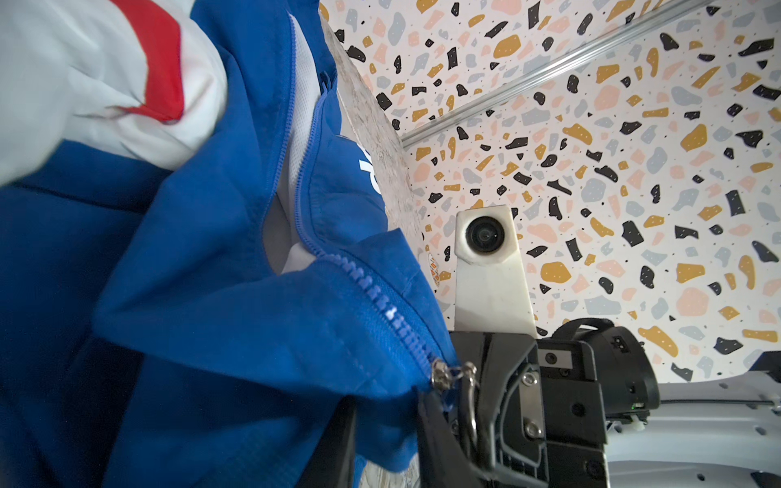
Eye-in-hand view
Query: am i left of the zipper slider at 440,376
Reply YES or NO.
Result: YES
